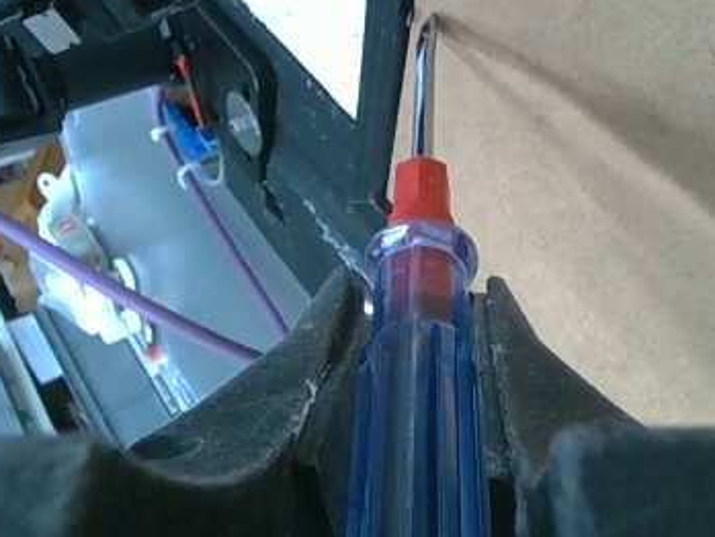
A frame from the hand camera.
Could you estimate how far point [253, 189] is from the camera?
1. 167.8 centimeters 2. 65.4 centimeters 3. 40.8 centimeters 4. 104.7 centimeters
3
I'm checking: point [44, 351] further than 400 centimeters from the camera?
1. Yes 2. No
2
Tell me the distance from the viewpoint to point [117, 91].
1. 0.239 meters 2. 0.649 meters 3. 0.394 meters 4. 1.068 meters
3
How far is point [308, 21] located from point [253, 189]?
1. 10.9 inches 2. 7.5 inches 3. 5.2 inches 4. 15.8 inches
3
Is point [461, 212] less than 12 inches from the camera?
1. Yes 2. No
1
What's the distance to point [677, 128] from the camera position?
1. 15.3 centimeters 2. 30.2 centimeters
1
